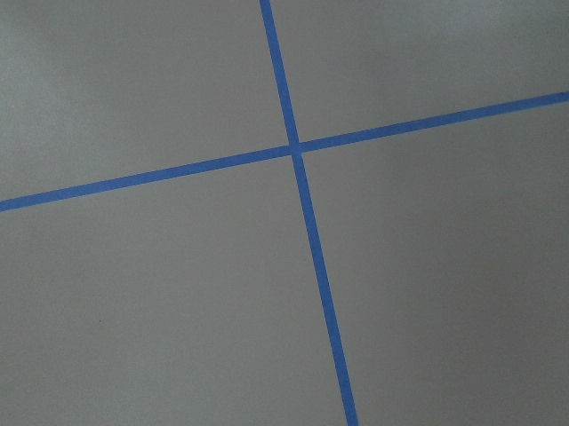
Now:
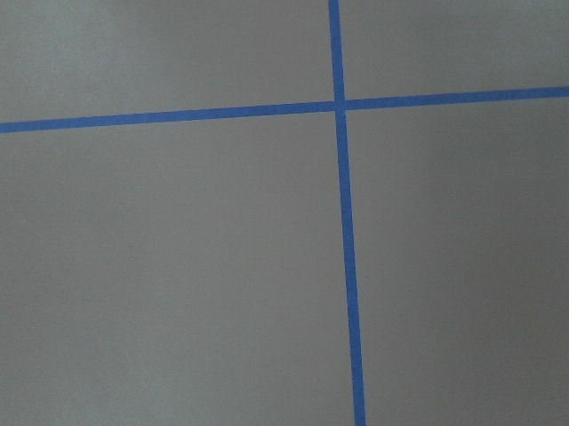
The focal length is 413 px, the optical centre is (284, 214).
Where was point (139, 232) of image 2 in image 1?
[107, 305]
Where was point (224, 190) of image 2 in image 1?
[190, 249]
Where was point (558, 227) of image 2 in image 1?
[525, 239]
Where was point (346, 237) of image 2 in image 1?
[320, 279]
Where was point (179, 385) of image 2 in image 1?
out of view
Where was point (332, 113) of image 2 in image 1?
[289, 157]
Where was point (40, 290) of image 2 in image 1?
[9, 382]
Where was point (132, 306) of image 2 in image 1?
[110, 384]
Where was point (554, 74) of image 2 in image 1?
[496, 92]
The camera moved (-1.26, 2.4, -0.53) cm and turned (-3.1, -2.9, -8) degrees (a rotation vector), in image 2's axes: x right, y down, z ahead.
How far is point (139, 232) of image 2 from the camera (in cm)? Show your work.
In image 1: (107, 305)
Lens distortion: small
With the camera's turn undone = (107, 305) rotated by (3.1, 2.9, 8) degrees = (124, 257)
Parallax in y = 257 - 232 = 25 px
Pixels from centre = 257 - 214 = 43 px
Depth = (focal length * move down - pixels from centre * move ahead) / parallax = (413 * 2.4 - 43 * (-0.53)) / 25 = (991.2 - (-22.79)) / 25 = 1013.99 / 25 = 40.6 cm
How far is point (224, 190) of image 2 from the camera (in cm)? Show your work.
In image 1: (190, 249)
Lens distortion: small
With the camera's turn undone = (190, 249) rotated by (3.1, 2.9, 8) degrees = (210, 215)
Parallax in y = 215 - 190 = 25 px
Pixels from centre = 215 - 214 = 1 px
Depth = (focal length * move down - pixels from centre * move ahead) / parallax = (413 * 2.4 - 1 * (-0.53)) / 25 = (991.2 - (-0.53)) / 25 = 991.73 / 25 = 39.7 cm
